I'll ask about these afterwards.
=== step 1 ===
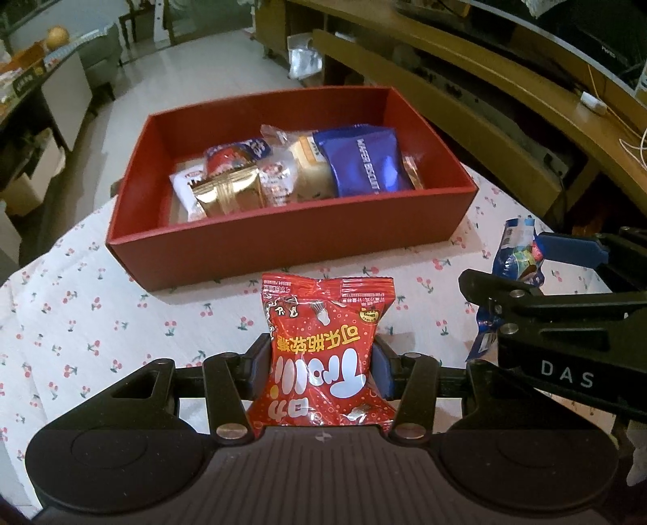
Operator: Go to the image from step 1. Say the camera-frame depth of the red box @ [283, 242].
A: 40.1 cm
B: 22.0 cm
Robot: B
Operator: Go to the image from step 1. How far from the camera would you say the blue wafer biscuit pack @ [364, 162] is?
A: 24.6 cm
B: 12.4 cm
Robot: A
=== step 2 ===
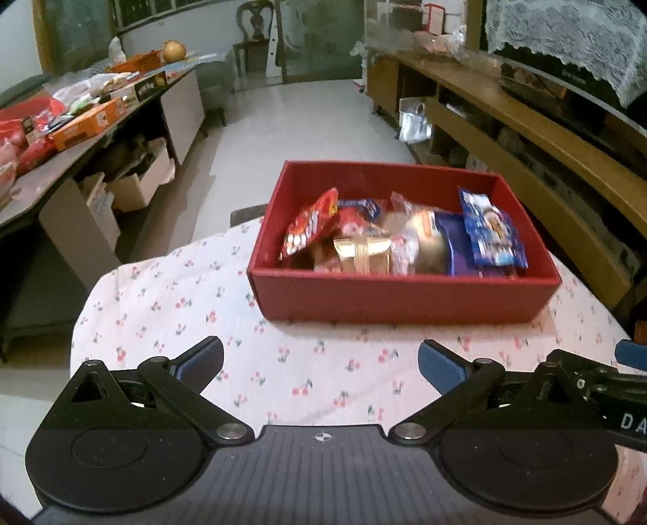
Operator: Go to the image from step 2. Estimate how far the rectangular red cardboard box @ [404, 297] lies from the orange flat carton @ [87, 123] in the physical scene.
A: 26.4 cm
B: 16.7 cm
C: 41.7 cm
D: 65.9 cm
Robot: D
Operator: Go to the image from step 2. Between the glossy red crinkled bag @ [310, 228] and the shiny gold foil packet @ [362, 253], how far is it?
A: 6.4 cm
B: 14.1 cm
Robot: A
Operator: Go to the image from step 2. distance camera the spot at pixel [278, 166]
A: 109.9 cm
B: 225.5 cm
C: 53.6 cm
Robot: A
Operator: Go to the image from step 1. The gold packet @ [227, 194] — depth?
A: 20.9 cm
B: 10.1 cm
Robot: A
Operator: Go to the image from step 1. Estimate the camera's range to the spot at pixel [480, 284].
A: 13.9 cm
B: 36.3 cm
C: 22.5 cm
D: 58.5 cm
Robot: A
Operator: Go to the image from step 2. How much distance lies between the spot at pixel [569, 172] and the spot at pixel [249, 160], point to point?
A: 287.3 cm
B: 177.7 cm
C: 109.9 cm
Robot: C
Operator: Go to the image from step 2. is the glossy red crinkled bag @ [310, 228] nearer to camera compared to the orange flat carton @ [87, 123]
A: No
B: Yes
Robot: B
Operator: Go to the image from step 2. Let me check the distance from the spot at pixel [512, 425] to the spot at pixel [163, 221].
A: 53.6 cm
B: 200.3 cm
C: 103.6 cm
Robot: C
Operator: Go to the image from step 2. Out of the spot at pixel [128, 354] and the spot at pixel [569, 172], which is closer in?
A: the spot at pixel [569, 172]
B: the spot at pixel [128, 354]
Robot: B
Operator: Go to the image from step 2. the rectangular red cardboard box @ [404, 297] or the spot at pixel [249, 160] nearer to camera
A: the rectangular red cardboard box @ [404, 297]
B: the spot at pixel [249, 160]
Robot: A
